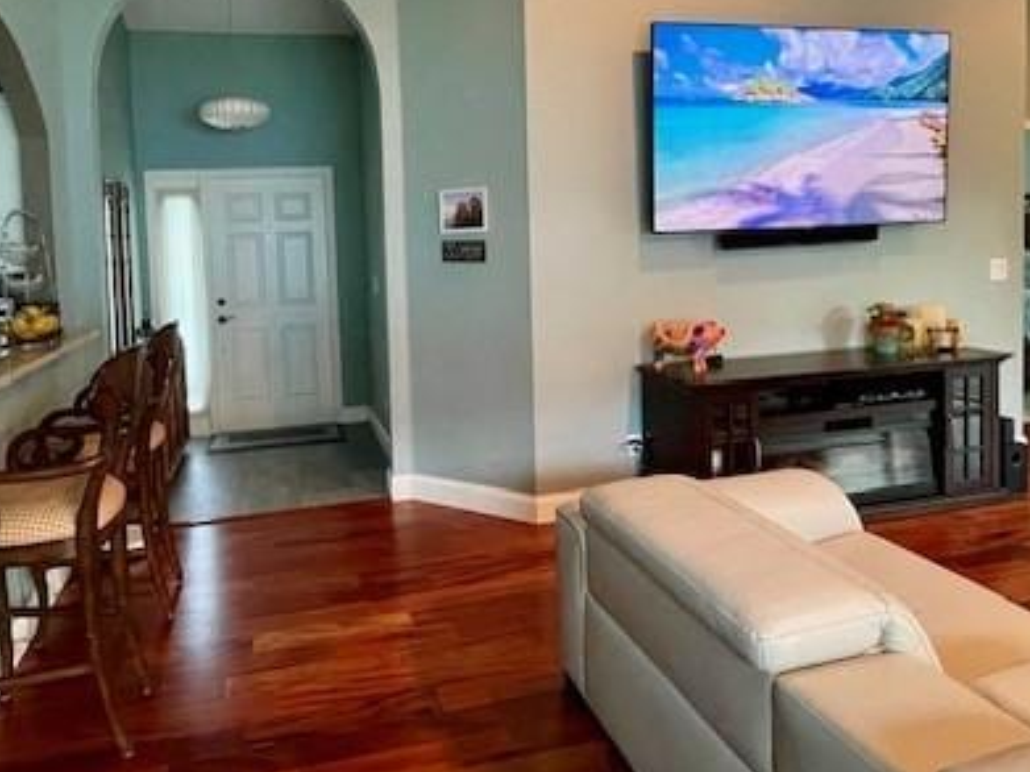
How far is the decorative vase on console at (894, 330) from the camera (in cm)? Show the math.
Edges: (889, 303), (889, 358)
Physical span: about 28.2 cm
Span in the image = 358 - 303 = 55 px
Focal length: about 860 px
Distance from the camera = focal length * physical span / span in the image = 860 * 28.2 / 55 = 440.9 cm
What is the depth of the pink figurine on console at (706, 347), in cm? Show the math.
Edges: (711, 319), (706, 373)
Physical span: about 26.0 cm
Span in the image = sqrt((711 - 706)^2 + (373 - 319)^2) = 54 px
Distance from the camera = focal length * physical span / span in the image = 860 * 26.0 / 54 = 414.1 cm
